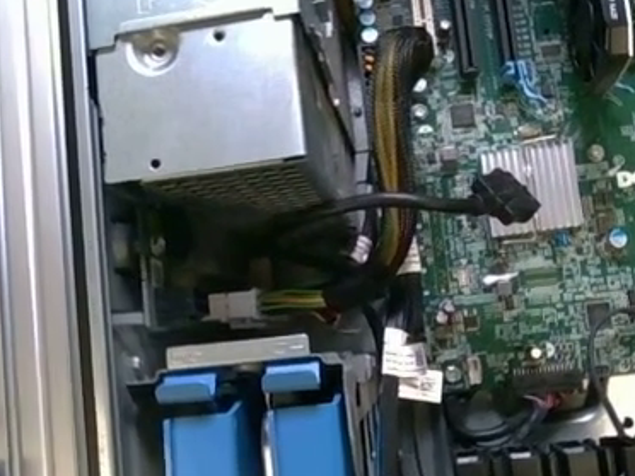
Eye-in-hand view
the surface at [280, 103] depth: 20.2 cm
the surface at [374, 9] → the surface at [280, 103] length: 17.5 cm
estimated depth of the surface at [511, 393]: 31.8 cm
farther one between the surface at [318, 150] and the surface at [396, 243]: the surface at [396, 243]
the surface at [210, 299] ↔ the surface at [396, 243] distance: 7.5 cm
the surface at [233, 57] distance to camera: 20.6 cm
